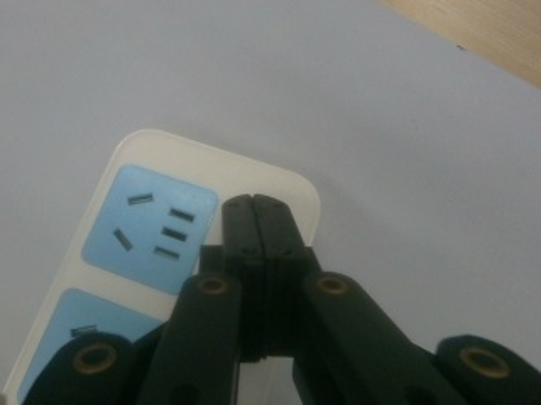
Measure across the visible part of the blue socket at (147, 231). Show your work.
Actual span ≈ 3.4 cm
Edges: (130, 279), (169, 176)
Apparent span = sqrt((169 - 130)^2 + (279 - 176)^2) = 110 px
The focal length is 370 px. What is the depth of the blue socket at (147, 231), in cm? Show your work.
Distance from the camera = focal length * actual span / apparent span = 370 * 3.4 / 110 = 11.4 cm
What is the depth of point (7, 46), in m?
0.166
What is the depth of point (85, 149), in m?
0.152
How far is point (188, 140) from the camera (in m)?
0.123
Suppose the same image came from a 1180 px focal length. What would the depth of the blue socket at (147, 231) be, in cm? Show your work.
Distance from the camera = focal length * actual span / apparent span = 1180 * 3.4 / 110 = 36.5 cm
